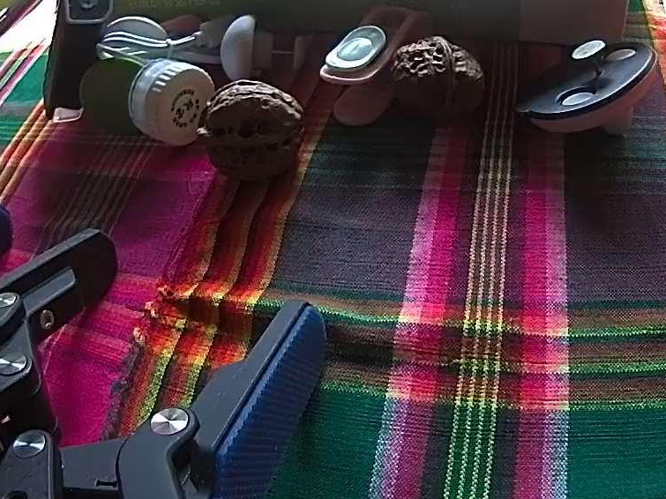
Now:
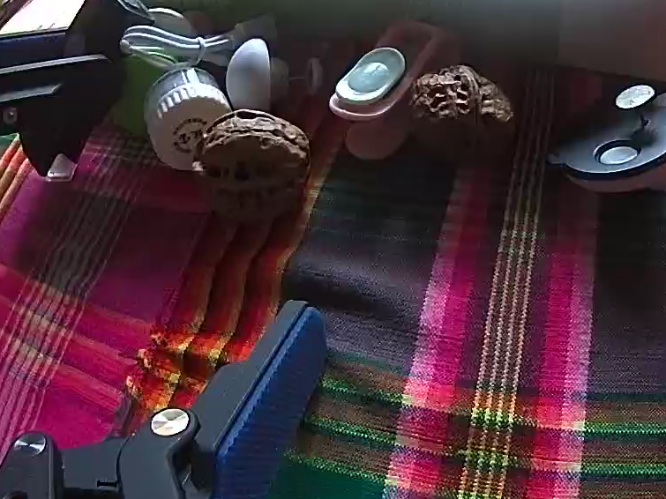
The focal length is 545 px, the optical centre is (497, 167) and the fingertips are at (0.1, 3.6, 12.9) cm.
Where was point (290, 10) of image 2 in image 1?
[274, 6]
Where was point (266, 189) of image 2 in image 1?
[267, 146]
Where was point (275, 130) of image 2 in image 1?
[273, 93]
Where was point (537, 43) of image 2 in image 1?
[501, 19]
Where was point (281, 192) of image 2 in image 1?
[280, 149]
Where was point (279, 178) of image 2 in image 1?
[278, 135]
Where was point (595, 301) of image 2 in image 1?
[567, 226]
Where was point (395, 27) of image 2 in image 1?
[374, 10]
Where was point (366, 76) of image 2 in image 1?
[352, 48]
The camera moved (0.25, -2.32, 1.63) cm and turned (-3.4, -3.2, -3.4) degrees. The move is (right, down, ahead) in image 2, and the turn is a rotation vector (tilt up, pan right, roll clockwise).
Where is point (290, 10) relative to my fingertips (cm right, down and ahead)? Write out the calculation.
Same point in image 1: (274, 6)
Lens distortion: too large to triangulate
Depth ≈ 17.9 cm
Right of the camera ≈ -7.4 cm
Down from the camera ≈ -5.6 cm
Offset = (right, down, depth) - fingertips = (-7.4, -5.6, 17.9) - (0.1, 3.6, 12.9) = (-7.5, -9.2, 5.0) cm
Between the fingers? no
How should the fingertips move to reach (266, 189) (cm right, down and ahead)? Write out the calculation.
Same point in image 1: (267, 146)
Lens distortion: noticeable, but triangulation still works here
Without the rotation = (267, 146) rotated by (3.4, 3.2, 3.4) degrees = (304, 102)
Disparity in y = 102 - 189 = -87 px
Pixels from centre = 102 - 167 = -65 px
Depth = (focal length × move down - pixels from centre × move ahead) / disparity = (545 × (-2.32) - (-65) × 1.63) / (-87) = (-1264.4 - (-105.95)) / (-87) = -1158.45 / (-87) = 13.3 cm
Right of the camera ≈ -6.0 cm
Down from the camera ≈ 0.6 cm
Offset = (right, down, depth) - fingertips = (-6.0, 0.6, 13.3) - (0.1, 3.6, 12.9) = (-6.1, -3.0, 0.4) cm
Between the fingers? no
